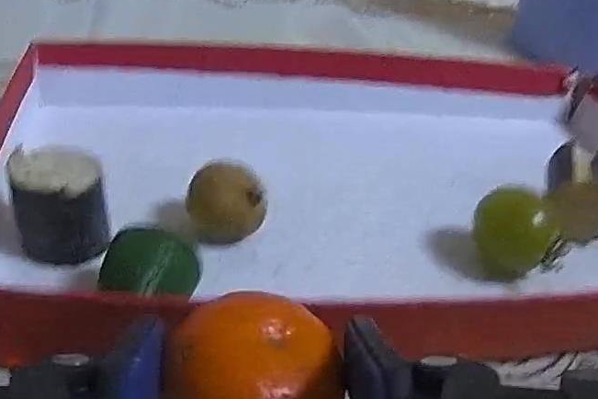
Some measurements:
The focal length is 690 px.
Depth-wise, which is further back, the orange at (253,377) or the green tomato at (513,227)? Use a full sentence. Measured from the camera, the farther of the orange at (253,377) and the green tomato at (513,227) is the green tomato.
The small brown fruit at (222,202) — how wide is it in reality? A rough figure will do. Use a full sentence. The small brown fruit at (222,202) measures 0.03 metres across.
